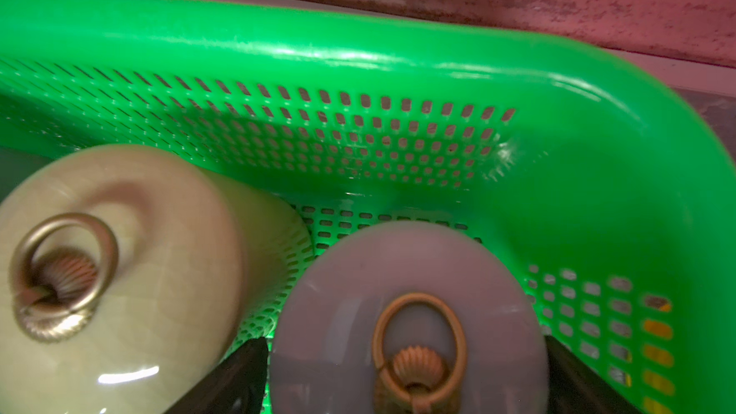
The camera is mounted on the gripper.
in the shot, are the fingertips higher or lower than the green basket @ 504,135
lower

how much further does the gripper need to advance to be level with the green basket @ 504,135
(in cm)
4.5 cm

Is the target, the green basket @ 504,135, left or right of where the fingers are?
right

